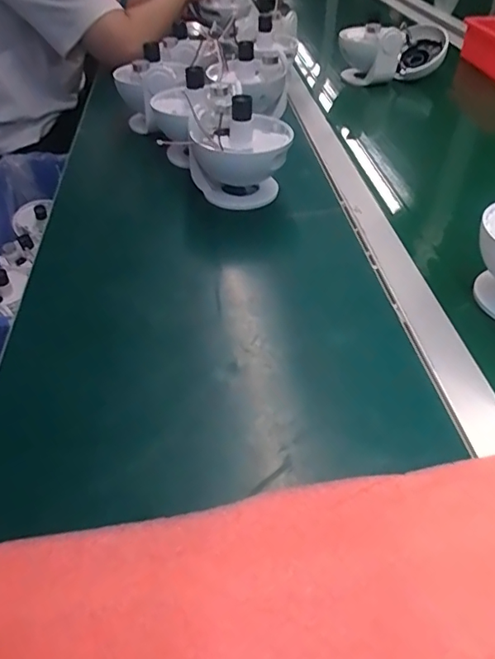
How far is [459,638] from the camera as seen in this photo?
262 mm

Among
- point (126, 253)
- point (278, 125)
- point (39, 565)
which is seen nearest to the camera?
point (39, 565)

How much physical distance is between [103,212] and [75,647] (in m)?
0.44

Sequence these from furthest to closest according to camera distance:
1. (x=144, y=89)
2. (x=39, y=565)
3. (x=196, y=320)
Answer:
(x=144, y=89), (x=196, y=320), (x=39, y=565)

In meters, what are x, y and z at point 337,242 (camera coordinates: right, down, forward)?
(0.098, -0.095, 0.553)

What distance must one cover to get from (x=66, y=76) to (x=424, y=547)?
108.0cm

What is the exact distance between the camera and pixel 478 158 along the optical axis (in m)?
1.35

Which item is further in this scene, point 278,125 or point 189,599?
point 278,125

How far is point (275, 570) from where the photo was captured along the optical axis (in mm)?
289

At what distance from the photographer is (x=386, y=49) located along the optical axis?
881mm

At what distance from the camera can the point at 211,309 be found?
0.47 metres

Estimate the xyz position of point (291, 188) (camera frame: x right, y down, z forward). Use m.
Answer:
(0.056, -0.179, 0.643)

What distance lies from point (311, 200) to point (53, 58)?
659 millimetres

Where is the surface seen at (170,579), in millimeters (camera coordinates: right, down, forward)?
(-43, 140, 286)

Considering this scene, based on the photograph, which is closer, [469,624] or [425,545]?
[469,624]

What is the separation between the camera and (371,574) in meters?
0.28

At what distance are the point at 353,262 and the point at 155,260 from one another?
7.96 inches

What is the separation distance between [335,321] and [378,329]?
39mm

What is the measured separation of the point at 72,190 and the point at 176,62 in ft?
0.95

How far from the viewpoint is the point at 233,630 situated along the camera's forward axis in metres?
0.27

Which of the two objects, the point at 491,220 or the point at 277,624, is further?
the point at 491,220

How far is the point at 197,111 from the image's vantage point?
58.0cm

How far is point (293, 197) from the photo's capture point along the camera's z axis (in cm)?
62.7
